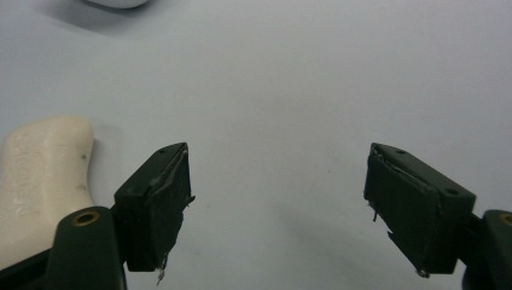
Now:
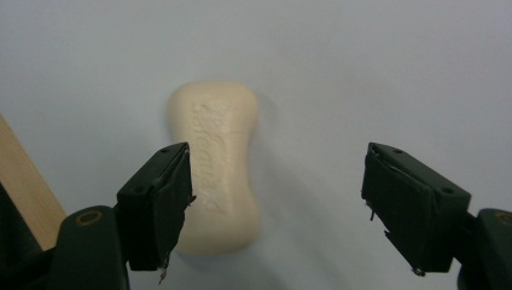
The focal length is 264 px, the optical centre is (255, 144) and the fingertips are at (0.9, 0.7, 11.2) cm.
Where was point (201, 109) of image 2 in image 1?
[22, 137]
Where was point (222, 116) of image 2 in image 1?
[42, 136]
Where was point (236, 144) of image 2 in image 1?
[56, 154]
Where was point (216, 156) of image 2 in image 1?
[33, 168]
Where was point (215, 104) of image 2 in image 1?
[36, 129]
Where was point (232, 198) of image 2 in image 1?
[48, 197]
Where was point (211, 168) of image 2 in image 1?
[28, 179]
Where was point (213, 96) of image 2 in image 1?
[36, 125]
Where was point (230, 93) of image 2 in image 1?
[55, 120]
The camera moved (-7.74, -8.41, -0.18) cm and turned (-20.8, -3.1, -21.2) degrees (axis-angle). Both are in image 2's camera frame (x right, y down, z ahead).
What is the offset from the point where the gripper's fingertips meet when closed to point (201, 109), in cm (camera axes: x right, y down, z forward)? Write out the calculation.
Same point in image 1: (22, 137)
Lens distortion: small
Without the rotation = (22, 137) rotated by (20.8, 3.1, 21.2) degrees = (54, -53)
Shift in y = -53 - 109 = -162 px
Pixels from centre = -53 - 144 = -197 px
Depth = (focal length * move down - pixels from centre * move ahead) / shift = (264 * (-8.41) - (-197) * (-0.18)) / (-162) = (-2220.24 - 35.46) / (-162) = -2255.7 / (-162) = 13.9 cm
Right of the camera = (x - centre x) * depth / focal length = (201 - 255) * 13.9 / 264 = -2.8 cm
Down from the camera = (y - centre y) * depth / focal length = (109 - 144) * 13.9 / 264 = -1.8 cm
From the fingertips = (right, down, depth) - fingertips = (-2.8, -1.8, 13.9) - (0.9, 0.7, 11.2) = (-3.7, -2.5, 2.7) cm
Between the fingers? no
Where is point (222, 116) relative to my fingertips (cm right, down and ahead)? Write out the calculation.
Same point in image 1: (42, 136)
Lens distortion: small
Without the rotation = (42, 136) rotated by (20.8, 3.1, 21.2) degrees = (74, -46)
Shift in y = -46 - 116 = -162 px
Pixels from centre = -46 - 144 = -190 px
Depth = (focal length * move down - pixels from centre * move ahead) / shift = (264 * (-8.41) - (-190) * (-0.18)) / (-162) = (-2220.24 - 34.2) / (-162) = -2254.44 / (-162) = 13.9 cm
Right of the camera = (x - centre x) * depth / focal length = (222 - 255) * 13.9 / 264 = -1.7 cm
Down from the camera = (y - centre y) * depth / focal length = (116 - 144) * 13.9 / 264 = -1.5 cm
From the fingertips = (right, down, depth) - fingertips = (-1.7, -1.5, 13.9) - (0.9, 0.7, 11.2) = (-2.6, -2.2, 2.7) cm
Between the fingers? no
